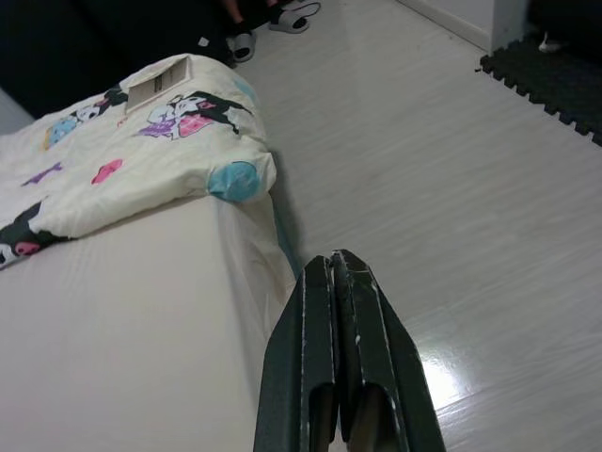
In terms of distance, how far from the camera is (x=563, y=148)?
0.992 m

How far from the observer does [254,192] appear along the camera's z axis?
2.104 ft

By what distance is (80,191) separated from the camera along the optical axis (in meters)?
0.688

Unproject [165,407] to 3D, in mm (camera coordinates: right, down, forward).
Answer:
(-158, 208, 440)

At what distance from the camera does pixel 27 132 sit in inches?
41.87

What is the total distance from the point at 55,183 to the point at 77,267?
23.5 cm

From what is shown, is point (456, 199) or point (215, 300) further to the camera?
point (456, 199)

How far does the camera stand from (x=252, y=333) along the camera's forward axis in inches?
18.87

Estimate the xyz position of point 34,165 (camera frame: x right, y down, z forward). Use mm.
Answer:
(-631, -141, 905)

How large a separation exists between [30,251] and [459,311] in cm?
86.7

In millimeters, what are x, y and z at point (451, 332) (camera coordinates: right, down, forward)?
(322, 235, 842)

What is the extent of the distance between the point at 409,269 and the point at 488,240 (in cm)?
19.8

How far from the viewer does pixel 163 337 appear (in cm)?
49.5

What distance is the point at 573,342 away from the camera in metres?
0.770

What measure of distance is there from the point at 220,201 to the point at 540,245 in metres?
0.730

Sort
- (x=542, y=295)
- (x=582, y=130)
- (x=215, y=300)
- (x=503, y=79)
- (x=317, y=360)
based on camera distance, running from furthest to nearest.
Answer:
(x=503, y=79) → (x=582, y=130) → (x=542, y=295) → (x=215, y=300) → (x=317, y=360)

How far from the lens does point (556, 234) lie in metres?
0.885

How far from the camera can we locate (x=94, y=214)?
63.9 cm

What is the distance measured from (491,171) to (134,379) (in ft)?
3.134

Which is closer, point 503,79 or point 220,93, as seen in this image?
point 220,93

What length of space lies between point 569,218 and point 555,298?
7.93 inches

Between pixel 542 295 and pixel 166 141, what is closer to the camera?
pixel 166 141

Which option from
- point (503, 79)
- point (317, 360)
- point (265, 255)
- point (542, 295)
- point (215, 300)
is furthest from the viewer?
point (503, 79)
